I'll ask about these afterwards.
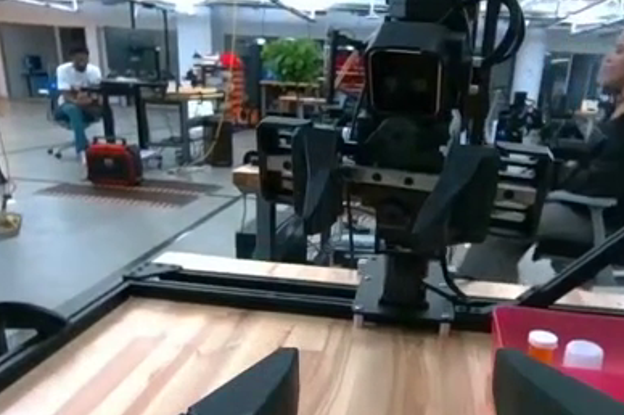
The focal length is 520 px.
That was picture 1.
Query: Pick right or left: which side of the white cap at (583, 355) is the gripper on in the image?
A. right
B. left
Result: B
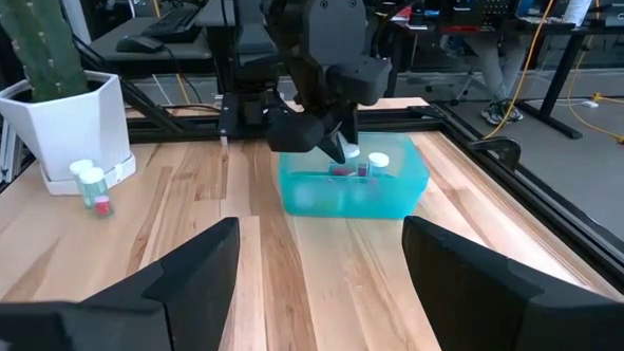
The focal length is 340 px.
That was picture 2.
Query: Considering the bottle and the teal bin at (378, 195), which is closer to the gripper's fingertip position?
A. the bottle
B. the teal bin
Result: B
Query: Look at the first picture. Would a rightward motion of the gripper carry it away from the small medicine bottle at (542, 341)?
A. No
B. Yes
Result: A
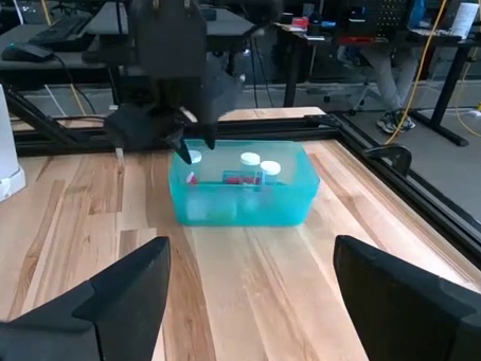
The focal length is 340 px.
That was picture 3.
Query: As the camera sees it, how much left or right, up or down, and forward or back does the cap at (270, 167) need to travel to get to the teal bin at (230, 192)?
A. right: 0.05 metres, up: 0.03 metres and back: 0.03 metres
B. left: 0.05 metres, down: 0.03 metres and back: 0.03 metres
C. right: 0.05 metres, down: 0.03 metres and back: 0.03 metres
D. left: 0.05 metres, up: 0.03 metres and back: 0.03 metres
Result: B
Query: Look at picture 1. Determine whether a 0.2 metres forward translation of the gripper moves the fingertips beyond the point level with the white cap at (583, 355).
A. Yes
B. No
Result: B
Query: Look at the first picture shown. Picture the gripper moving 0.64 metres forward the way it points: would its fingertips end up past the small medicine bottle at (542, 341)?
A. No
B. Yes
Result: B
